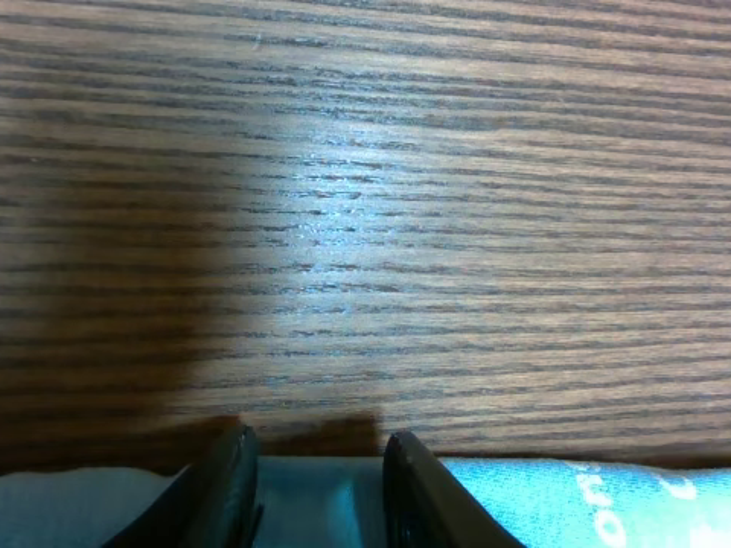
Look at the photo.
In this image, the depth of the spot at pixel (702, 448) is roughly 0.132 m.
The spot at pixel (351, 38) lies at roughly 0.096 m from the camera.
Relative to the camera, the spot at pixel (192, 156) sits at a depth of 0.090 m.
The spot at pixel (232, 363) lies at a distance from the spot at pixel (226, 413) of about 0.010 m.
